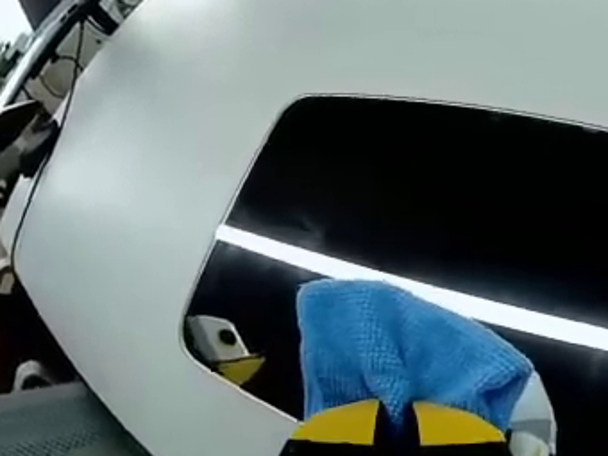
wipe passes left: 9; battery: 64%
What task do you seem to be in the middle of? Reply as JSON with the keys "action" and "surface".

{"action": "wiping", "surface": "glossy black panel"}

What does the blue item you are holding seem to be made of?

It seems to be made of a soft woven fabric, like microfiber.

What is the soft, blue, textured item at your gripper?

a cleaning cloth

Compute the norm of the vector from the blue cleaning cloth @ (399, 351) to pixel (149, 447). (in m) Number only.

0.163

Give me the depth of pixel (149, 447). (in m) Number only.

0.174

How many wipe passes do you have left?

9 passes

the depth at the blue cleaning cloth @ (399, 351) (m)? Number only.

0.104

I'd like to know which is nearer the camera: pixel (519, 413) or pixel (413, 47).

pixel (519, 413)

